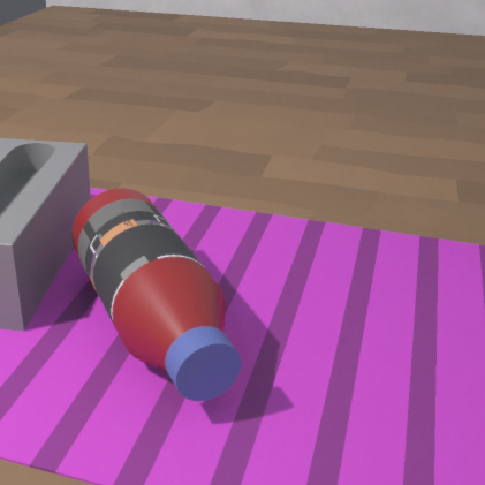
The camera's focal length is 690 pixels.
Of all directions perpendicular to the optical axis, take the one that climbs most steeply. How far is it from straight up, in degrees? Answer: 29
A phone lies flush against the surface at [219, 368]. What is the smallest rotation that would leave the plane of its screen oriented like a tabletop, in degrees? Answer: 90
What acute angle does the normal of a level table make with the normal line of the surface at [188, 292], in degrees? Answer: 27
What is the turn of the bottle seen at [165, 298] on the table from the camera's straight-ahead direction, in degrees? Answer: 27
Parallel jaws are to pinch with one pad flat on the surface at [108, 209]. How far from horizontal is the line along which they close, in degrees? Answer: 70
